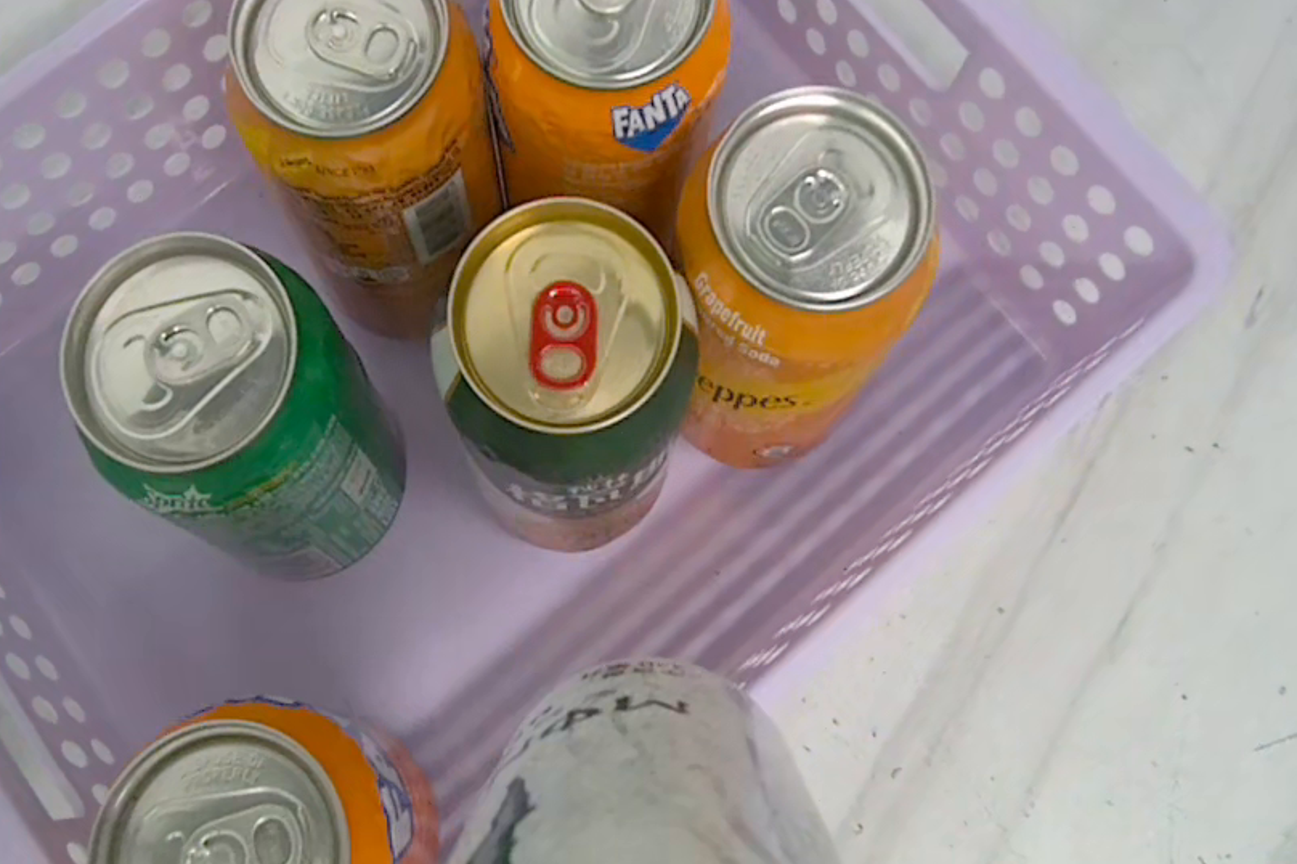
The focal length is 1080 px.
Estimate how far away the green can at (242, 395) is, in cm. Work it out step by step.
True size ≈ 6.0 cm
Opposite edges: (173, 522), (305, 283)
Size in the image = √((305 - 173)² + (522 - 283)²) = 273 px
Distance from the camera = focal length · true size / size in the image = 1080 · 6.0 / 273 = 23.7 cm
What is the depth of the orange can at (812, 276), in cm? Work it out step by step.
True size ≈ 5.6 cm
Opposite edges: (687, 281), (934, 273)
Size in the image = √((934 - 687)² + (281 - 273)²) = 247 px
Distance from the camera = focal length · true size / size in the image = 1080 · 5.6 / 247 = 24.5 cm
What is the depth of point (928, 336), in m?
0.361
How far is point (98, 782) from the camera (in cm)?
30.1
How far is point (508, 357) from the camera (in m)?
0.247
